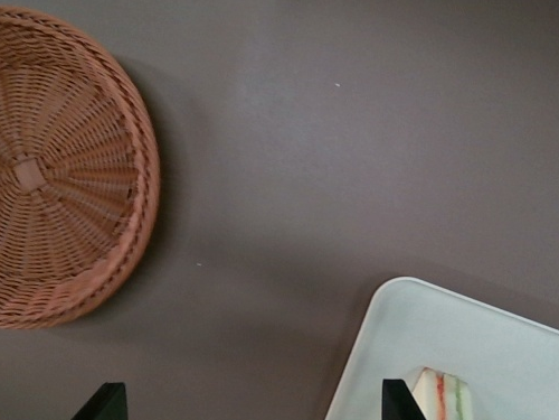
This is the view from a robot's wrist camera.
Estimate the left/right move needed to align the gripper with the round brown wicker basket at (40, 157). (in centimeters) 23.0cm to the left
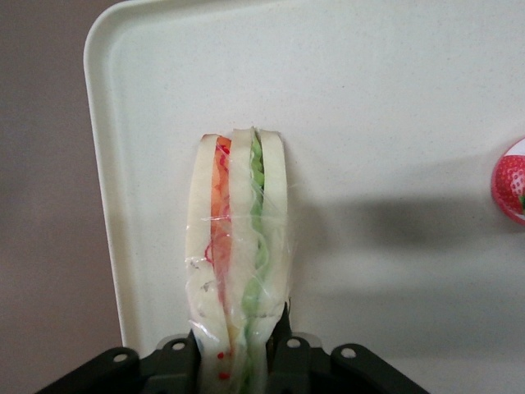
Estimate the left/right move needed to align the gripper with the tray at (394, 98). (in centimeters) 8.2cm to the right
